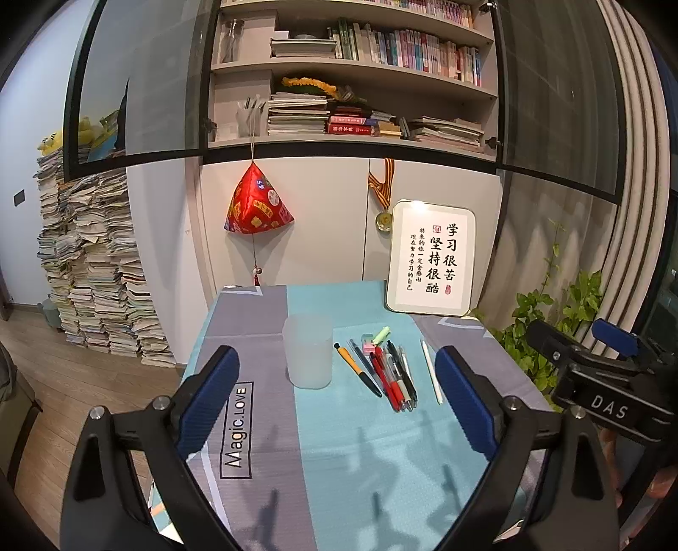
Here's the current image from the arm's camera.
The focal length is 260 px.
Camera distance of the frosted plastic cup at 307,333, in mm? 373
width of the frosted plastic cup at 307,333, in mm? 64
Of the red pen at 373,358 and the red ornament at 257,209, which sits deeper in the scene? red ornament
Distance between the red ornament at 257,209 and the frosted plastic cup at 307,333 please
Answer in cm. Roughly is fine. 38
